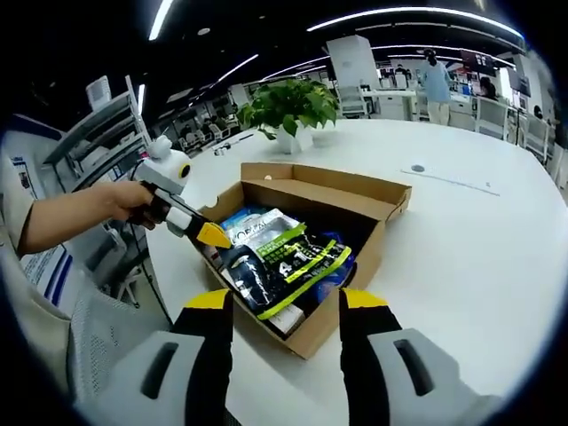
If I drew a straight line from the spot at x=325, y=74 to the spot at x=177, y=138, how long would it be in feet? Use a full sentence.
Measured in 3D, the distance from the spot at x=325, y=74 to the spot at x=177, y=138 is 18 ft.
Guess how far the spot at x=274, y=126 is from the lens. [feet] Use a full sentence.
The range from the camera to the spot at x=274, y=126 is 2 ft.
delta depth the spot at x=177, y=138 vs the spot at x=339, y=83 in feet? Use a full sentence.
Along the viewing axis, the spot at x=177, y=138 lies beyond the spot at x=339, y=83 by 3 ft.
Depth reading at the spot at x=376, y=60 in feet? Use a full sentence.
In this image, the depth of the spot at x=376, y=60 is roughly 13 ft.
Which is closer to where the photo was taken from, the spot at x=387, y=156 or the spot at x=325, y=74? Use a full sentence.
Of the spot at x=387, y=156 and the spot at x=325, y=74, nearest the camera position is the spot at x=387, y=156.
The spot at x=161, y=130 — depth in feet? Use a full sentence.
The distance from the camera to the spot at x=161, y=130 is 16 ft.
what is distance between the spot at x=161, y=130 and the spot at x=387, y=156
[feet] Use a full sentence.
Taking depth into account, the spot at x=161, y=130 and the spot at x=387, y=156 are 23 ft apart.
